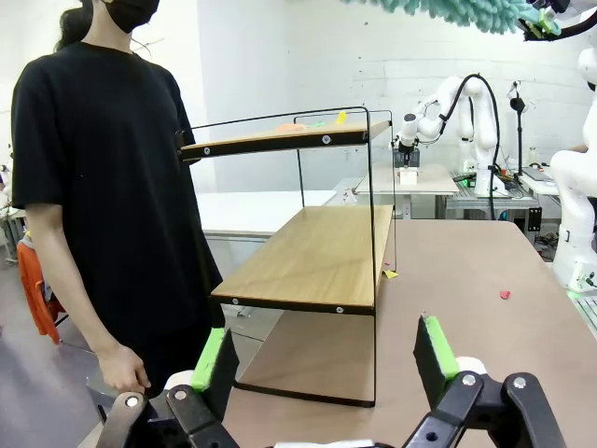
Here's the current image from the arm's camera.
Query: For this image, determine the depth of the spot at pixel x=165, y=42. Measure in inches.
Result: 72.3 in from the camera.
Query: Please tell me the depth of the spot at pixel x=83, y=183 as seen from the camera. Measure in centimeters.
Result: Around 48.9 cm.
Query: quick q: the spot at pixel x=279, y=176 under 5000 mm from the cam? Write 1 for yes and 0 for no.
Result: 1
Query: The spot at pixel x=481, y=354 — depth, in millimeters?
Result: 450 mm from the camera.
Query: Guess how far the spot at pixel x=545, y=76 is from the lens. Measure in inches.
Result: Maybe 105.5 in.
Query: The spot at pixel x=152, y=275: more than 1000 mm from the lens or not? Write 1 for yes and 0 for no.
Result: 0
